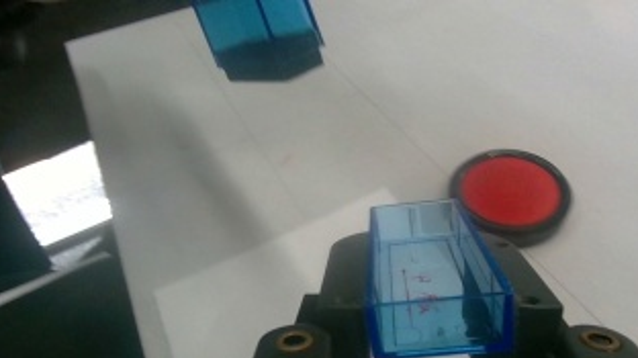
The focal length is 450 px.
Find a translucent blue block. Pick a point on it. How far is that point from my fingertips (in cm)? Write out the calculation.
Where the fingertips would meet: at (414, 270), depth ≈ 11.2 cm
Translucent blue block: at (438, 311), depth ≈ 7.5 cm
Forward = object depth - fingertip depth = 7.5 - 11.2 = -3.7 cm
Right of the fingertips ≈ 0.1 cm
Down from the fingertips ≈ 0.5 cm
Straight-line distance = √(forward² + right² + down²) = √((-3.7)² + 0.1² + 0.5²) = 3.7 cm
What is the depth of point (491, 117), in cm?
31.6
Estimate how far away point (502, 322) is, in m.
0.074
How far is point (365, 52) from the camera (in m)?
0.383
